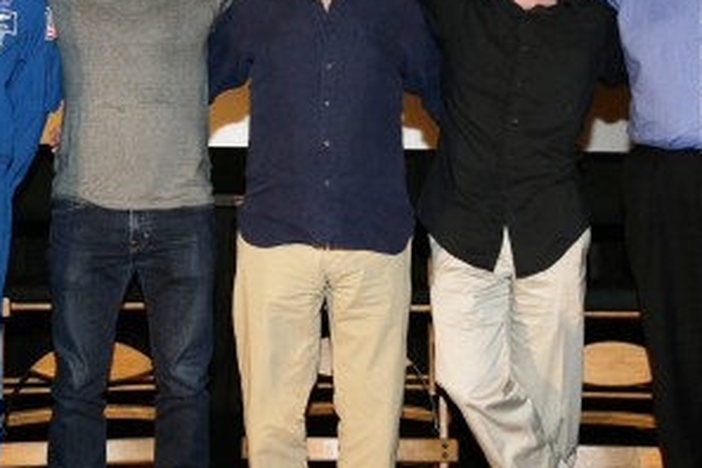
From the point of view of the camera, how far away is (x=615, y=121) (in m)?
4.67

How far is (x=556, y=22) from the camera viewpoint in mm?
2874

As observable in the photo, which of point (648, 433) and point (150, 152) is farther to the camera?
point (648, 433)

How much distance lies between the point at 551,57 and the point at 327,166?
0.63 meters

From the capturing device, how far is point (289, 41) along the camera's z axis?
286 centimetres

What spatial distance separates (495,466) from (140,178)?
1.17 metres

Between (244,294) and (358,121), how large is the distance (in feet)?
1.73

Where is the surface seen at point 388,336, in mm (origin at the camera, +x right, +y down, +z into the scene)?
(95, 260, 2884)

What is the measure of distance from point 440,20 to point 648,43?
528 mm

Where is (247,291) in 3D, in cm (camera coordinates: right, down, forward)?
(-27, 15, 289)

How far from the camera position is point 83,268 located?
289cm

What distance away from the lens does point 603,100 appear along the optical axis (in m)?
4.71

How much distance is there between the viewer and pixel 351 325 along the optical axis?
2890mm

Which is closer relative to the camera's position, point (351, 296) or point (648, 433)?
point (351, 296)

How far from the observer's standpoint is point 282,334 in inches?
113

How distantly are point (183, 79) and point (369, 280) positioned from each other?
2.34 ft

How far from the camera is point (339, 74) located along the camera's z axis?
2837mm

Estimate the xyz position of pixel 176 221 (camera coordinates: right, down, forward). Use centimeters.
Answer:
(-45, -3, 291)

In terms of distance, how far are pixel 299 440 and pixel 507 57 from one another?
3.64ft

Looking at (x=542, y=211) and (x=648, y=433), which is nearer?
(x=542, y=211)

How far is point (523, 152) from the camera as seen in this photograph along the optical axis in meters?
2.84
